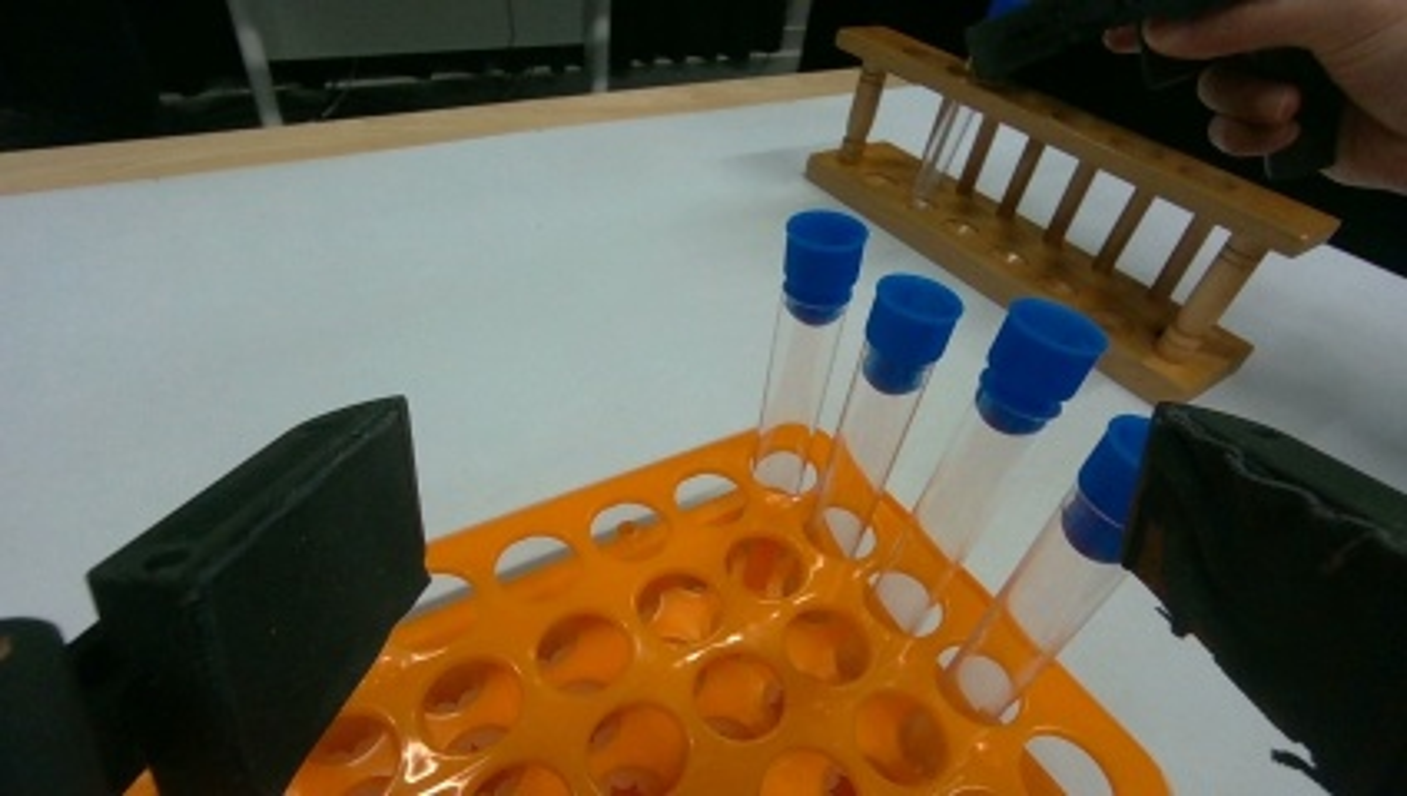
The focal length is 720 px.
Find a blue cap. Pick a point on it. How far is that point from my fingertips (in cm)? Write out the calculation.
Where the fingertips would meet: at (764, 447), depth ≈ 11.4 cm
Blue cap: at (1046, 346), depth ≈ 11.3 cm
Forward = object depth − fingertip depth = 11.3 − 11.4 = -0.1 cm
Right of the fingertips ≈ 4.4 cm
Down from the fingertips ≈ -1.6 cm
Straight-line distance = √(forward² + right² + down²) = √((-0.1)² + 4.4² + (-1.6)²) = 4.7 cm
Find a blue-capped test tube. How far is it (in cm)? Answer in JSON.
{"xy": [917, 310], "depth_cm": 13.0}
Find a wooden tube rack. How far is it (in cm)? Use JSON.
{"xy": [1010, 257], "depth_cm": 36.8}
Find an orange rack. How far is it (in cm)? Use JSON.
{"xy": [675, 661], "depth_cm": 14.3}
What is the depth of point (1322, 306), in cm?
39.8
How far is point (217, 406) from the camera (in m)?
0.244
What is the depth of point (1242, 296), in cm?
39.5
